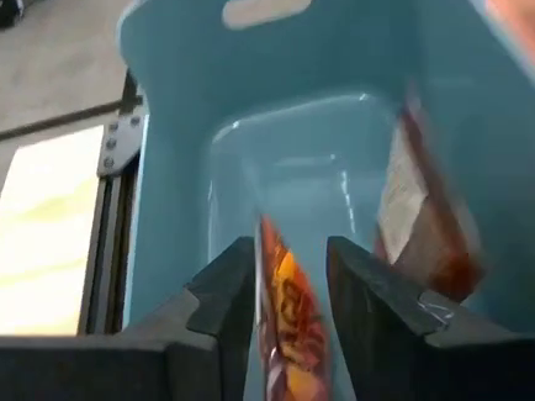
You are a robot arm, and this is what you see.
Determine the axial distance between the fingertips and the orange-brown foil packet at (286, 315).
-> 0.3 in
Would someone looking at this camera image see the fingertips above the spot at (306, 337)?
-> yes
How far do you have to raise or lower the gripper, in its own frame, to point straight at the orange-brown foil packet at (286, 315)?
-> 1.1 in down
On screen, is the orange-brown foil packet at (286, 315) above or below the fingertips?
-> below
